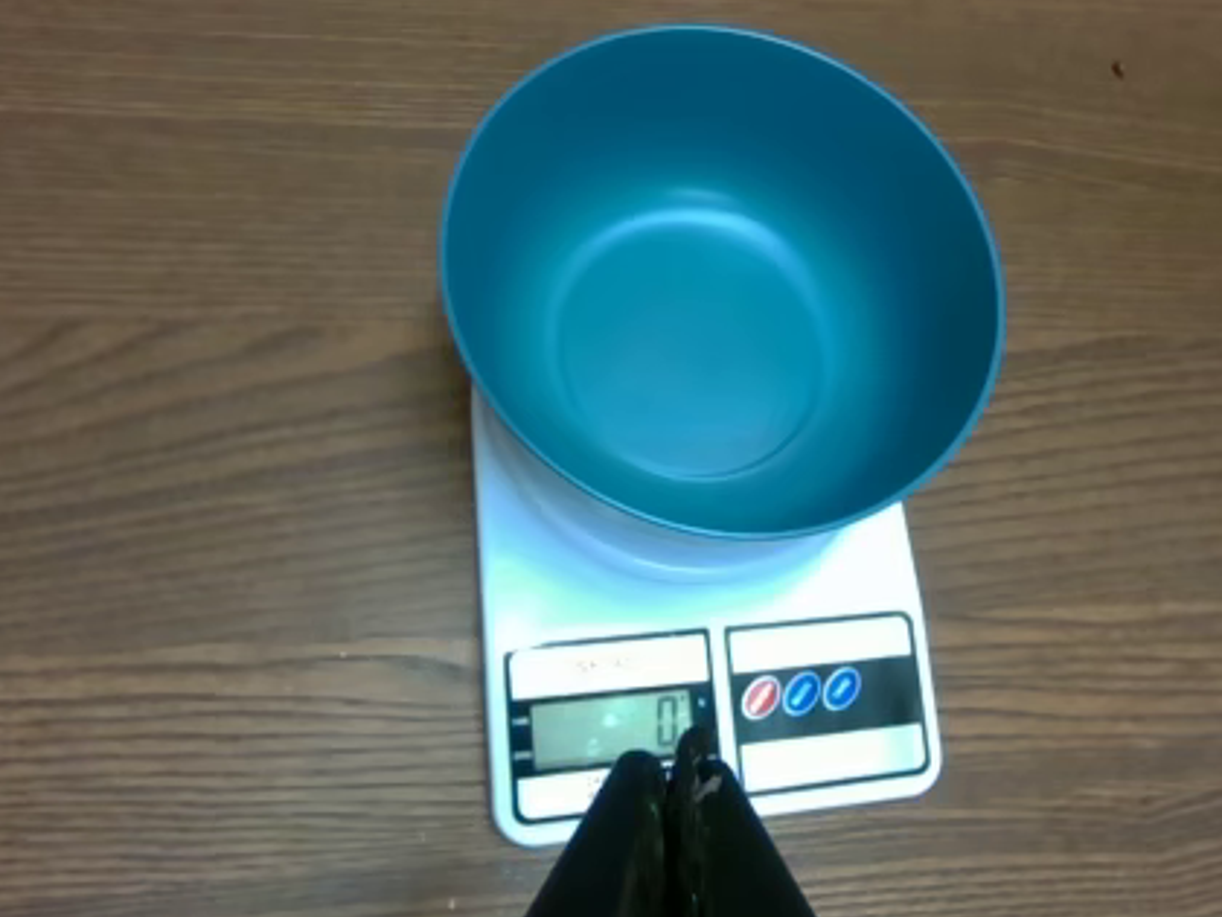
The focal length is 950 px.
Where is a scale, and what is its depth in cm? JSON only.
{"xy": [871, 598], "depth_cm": 33.1}
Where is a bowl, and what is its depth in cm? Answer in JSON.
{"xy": [720, 350], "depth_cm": 33.1}
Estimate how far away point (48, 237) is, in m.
0.343
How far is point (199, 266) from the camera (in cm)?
35.0
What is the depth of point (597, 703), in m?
0.305
